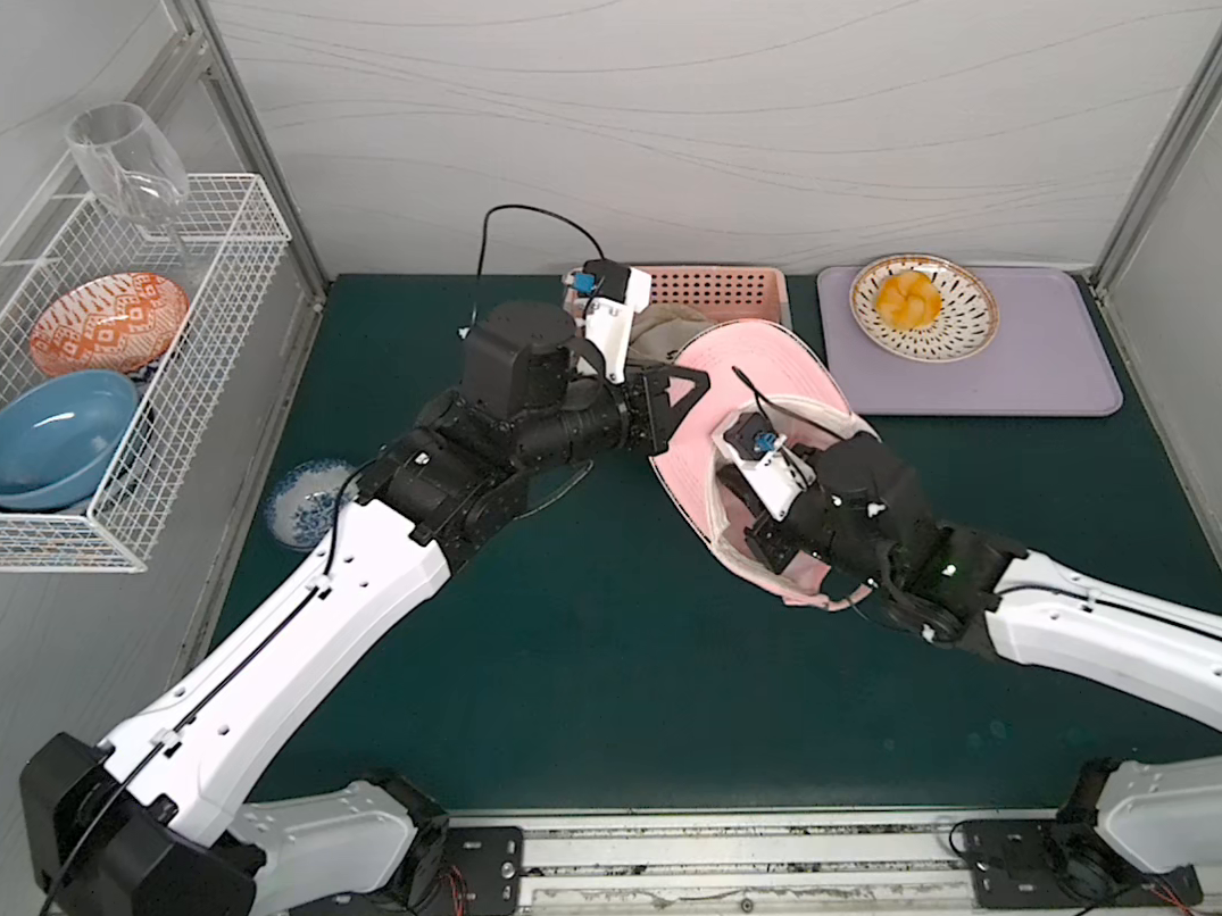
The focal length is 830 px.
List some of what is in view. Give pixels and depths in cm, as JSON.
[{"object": "clear drinking glass", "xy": [155, 185], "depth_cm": 69.8}, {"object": "lilac plastic tray", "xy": [1048, 352], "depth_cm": 113.5}, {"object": "yellow bread roll", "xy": [908, 299], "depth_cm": 116.7}, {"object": "aluminium base rail", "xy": [603, 875], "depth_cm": 76.0}, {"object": "orange patterned bowl", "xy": [142, 313], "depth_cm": 73.2}, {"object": "white speckled plate", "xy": [965, 326], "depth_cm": 116.4}]
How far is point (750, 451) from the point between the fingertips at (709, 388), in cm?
7.1
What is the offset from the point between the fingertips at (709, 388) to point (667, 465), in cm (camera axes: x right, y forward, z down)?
-3.5, -2.6, 6.2
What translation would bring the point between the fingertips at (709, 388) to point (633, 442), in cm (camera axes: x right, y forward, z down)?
-6.0, -7.2, 3.8
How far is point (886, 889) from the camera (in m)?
0.744
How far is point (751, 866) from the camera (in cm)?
76.7
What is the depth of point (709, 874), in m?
0.761
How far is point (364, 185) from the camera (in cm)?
113.5
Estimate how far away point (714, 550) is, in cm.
71.5
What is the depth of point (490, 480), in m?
0.514
